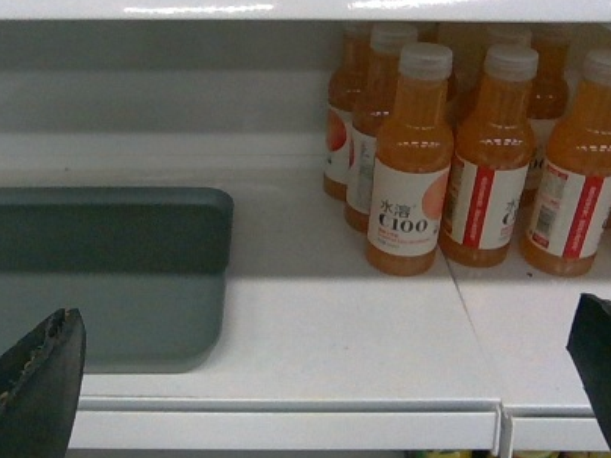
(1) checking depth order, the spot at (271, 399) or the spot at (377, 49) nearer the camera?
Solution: the spot at (271, 399)
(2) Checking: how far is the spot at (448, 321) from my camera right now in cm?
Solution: 49.6 centimetres
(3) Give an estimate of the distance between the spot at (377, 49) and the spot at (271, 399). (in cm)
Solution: 29.8 centimetres
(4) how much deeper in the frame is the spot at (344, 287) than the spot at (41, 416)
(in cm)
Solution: 43.9 centimetres
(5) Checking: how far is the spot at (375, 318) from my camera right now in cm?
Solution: 49.4 centimetres
